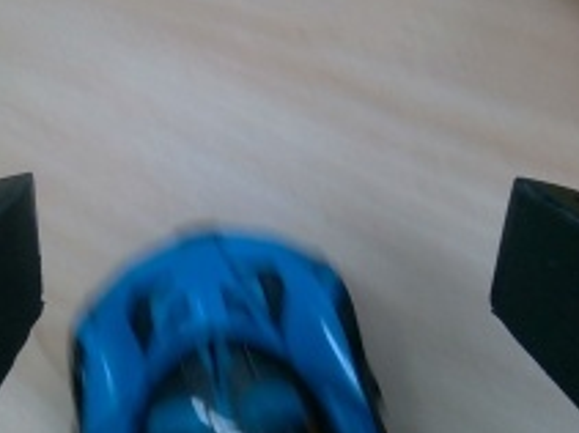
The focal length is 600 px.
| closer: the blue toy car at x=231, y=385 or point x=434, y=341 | the blue toy car at x=231, y=385 |
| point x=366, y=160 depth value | 18.6 centimetres |
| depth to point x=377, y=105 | 19.5 centimetres |
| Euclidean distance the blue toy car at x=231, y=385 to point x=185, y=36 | 13.3 centimetres |
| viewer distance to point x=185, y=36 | 21.0 centimetres |
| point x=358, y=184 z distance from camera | 18.2 centimetres |
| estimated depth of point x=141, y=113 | 19.5 centimetres |
